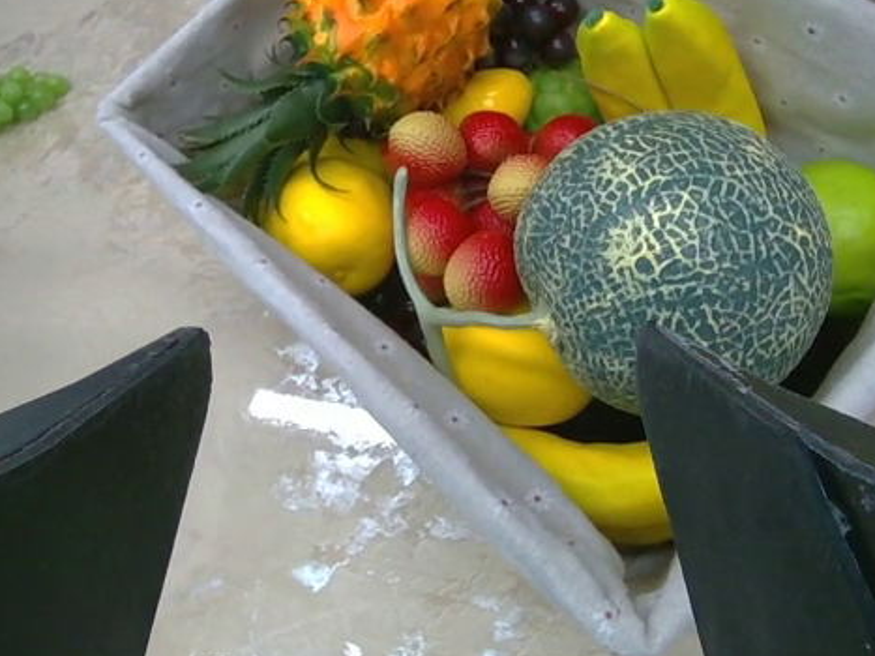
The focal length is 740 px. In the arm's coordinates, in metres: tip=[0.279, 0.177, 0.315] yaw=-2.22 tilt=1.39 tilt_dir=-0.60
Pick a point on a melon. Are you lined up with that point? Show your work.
Melon: at (671, 220)
Where the gripper would land if lowered vertically: (538, 493)
Error right in the picture ≈ 0.060 m
Error up in the picture ≈ 0.068 m
Picture right, in the arm's axes = (cos(yaw), sin(yaw)) = (cos(-2.22), sin(-2.22)) = (-0.605, -0.797)
Picture up, in the arm's axes = (-sin(yaw), cos(yaw)) = (0.797, -0.605)
Move = error right × picture right + error up × picture up = 0.060 × (-0.605, -0.797) + 0.068 × (0.797, -0.605) = (0.018, -0.089) m
Target = tip + move = (0.279, 0.177) + (0.018, -0.089) = (0.297, 0.088) m
Length of the move = √(0.018² + (-0.089)²) = 0.091 m
Lined up (within 0.02 m)? 0.091 ≥ 0.02, so no
